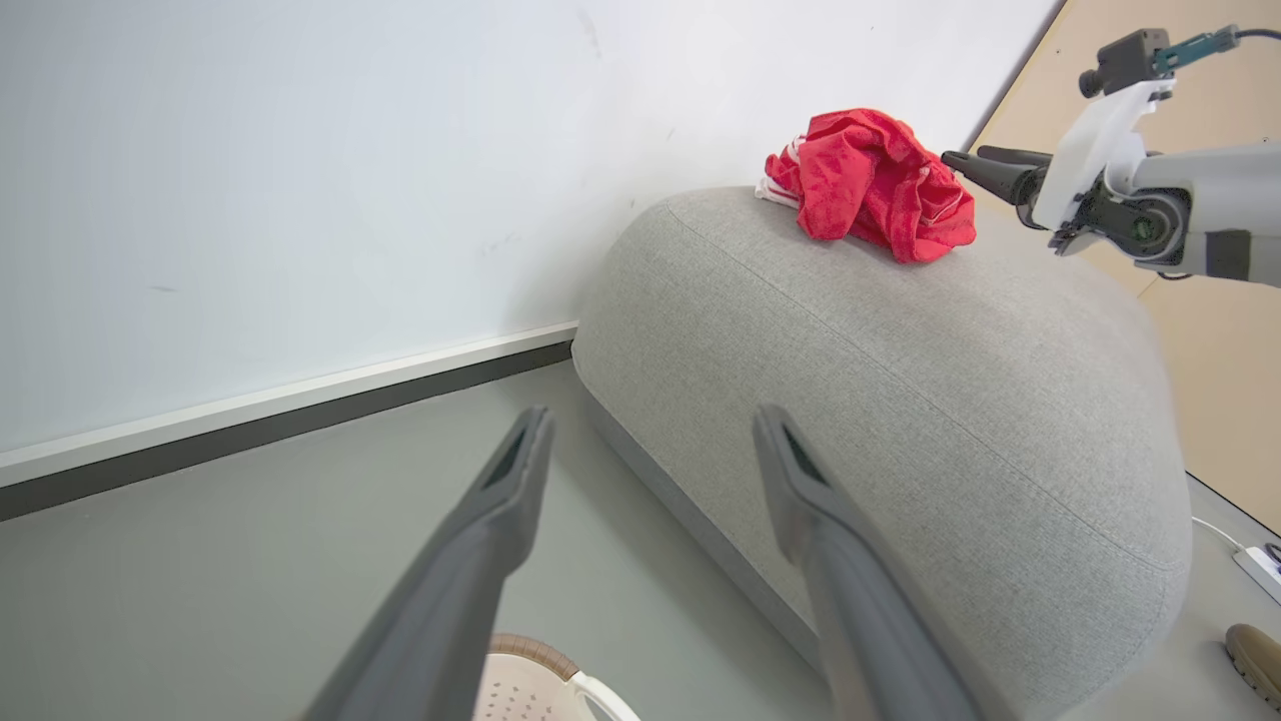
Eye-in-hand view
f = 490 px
Input: What is the real-world size of the clothing at <865, 183> at its longest?
a: 195 millimeters
b: 300 millimeters
Output: a
